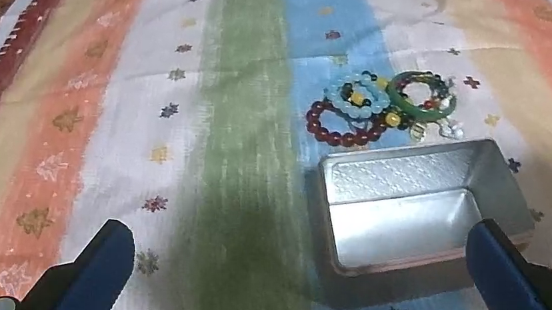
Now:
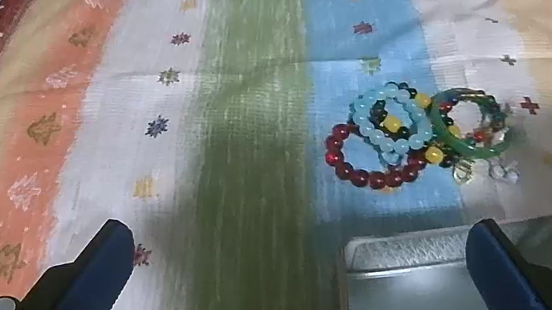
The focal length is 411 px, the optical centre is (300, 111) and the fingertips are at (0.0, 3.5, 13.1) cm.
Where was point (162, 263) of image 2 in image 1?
[176, 208]
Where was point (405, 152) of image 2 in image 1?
[368, 117]
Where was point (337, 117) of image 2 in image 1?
[314, 97]
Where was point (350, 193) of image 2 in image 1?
[327, 150]
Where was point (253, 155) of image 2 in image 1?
[248, 127]
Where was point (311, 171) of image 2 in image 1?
[295, 136]
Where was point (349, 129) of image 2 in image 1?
[324, 105]
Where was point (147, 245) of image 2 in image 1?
[164, 196]
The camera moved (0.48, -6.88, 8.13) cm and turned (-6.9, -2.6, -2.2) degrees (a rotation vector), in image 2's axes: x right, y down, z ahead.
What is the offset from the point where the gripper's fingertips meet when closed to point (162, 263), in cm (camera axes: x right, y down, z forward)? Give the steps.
Same point in image 1: (176, 208)
Lens distortion: too large to triangulate
Estimated depth ~ 26.1 cm
Right of the camera ~ -9.6 cm
Down from the camera ~ 10.6 cm
Offset = (right, down, depth) - fingertips = (-9.6, 10.6, 26.1) - (0.0, 3.5, 13.1) = (-9.6, 7.1, 13.0) cm
Between the fingers? no
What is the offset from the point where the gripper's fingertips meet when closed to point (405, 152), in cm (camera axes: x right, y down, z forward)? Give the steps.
Same point in image 1: (368, 117)
Lens distortion: small
Corrected for the turn = (368, 117) rotated by (6.9, 2.6, 2.2) degrees = (388, 70)
Disparity in y = 70 - 152 = -82 px
Pixels from centre = 70 - 111 = -41 px
Depth = (focal length * move down - pixels from centre * move ahead) / disparity = (411 * (-6.88) - (-41) * 8.13) / (-82) = (-2827.68 - (-333.33)) / (-82) = -2494.35 / (-82) = 30.4 cm
Right of the camera ~ 8.0 cm
Down from the camera ~ 3.1 cm
Offset = (right, down, depth) - fingertips = (8.0, 3.1, 30.4) - (0.0, 3.5, 13.1) = (8.0, -0.4, 17.3) cm
Between the fingers? no
